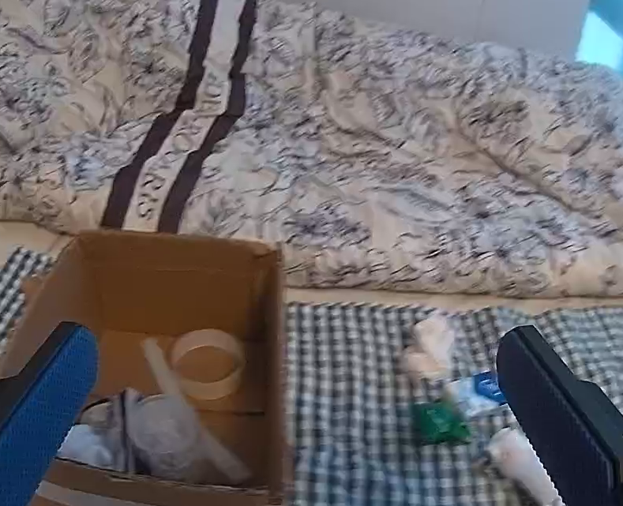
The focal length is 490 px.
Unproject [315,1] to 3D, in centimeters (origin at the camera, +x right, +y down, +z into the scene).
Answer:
(1.4, -64.5, 113.5)

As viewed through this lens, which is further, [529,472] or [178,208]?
[178,208]

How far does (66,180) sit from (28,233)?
0.12 meters

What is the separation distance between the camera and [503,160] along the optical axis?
781 mm

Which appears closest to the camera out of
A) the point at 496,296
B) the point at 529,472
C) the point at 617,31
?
the point at 529,472

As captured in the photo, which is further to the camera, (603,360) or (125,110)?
(125,110)

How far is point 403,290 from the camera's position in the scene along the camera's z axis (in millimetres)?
649

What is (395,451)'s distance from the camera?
0.46m

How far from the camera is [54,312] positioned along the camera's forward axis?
41.0 centimetres

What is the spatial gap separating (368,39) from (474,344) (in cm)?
64.5

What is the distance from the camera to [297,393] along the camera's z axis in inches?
20.15

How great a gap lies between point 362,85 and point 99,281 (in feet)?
1.96

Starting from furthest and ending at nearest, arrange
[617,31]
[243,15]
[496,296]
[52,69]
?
[617,31] → [243,15] → [52,69] → [496,296]

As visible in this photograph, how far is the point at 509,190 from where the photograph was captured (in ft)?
2.40

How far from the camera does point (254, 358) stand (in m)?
0.54

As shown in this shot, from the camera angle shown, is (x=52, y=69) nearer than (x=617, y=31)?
Yes

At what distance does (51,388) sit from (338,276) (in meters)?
0.55

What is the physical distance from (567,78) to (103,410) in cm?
96.4

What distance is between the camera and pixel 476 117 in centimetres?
82.3

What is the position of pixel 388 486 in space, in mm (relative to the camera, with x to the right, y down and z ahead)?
(73, 226, 426)

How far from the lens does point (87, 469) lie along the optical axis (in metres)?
0.26

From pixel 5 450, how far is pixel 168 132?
29.35 inches

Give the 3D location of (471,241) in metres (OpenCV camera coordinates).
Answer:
(0.219, -0.011, 0.645)
